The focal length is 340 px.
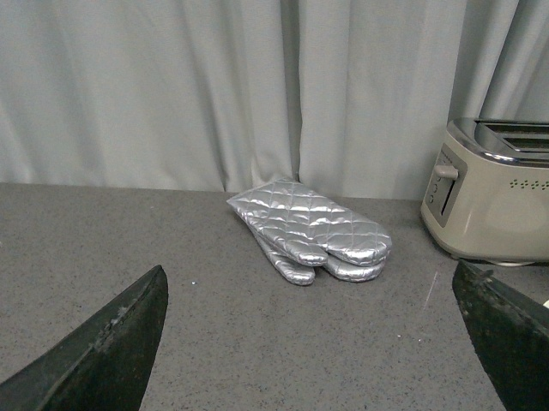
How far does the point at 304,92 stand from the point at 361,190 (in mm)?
237

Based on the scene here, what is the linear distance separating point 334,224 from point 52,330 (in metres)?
0.41

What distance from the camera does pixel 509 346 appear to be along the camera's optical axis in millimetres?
78

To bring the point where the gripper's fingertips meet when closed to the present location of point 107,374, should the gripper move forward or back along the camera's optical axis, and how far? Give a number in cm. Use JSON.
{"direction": "back", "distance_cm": 3.3}

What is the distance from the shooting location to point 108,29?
0.55 metres

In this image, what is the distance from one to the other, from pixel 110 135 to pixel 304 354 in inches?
21.02

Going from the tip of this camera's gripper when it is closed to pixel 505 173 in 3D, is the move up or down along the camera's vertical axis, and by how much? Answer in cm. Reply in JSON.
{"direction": "up", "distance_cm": 6.7}

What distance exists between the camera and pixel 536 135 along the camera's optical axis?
0.51 m

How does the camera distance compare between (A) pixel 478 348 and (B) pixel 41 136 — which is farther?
(B) pixel 41 136

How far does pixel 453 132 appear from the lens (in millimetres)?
513

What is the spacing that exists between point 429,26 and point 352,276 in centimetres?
39.5

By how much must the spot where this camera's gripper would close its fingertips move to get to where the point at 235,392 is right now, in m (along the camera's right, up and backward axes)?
(-0.050, -0.169, -0.247)

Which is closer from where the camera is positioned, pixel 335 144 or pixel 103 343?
pixel 103 343

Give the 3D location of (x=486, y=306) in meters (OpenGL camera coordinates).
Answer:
(0.053, -0.024, -0.084)

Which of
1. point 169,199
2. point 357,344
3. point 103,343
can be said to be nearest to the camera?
point 103,343

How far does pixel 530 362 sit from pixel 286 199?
0.55m

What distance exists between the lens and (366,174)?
677 millimetres

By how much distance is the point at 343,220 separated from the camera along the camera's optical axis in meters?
0.56

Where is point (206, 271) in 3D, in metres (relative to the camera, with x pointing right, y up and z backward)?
(-0.100, -0.090, -0.505)

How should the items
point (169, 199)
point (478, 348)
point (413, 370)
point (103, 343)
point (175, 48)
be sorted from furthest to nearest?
point (169, 199) > point (175, 48) > point (413, 370) > point (478, 348) > point (103, 343)

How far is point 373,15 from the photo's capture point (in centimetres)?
52.2

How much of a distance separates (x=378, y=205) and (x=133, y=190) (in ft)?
1.64

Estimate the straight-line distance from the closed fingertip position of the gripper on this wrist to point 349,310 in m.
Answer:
0.38

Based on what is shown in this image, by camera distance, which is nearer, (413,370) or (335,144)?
(413,370)

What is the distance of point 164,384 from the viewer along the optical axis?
1.166 feet

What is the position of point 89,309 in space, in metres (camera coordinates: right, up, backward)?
(-0.237, -0.127, -0.436)

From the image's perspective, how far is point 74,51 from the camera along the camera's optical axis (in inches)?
22.49
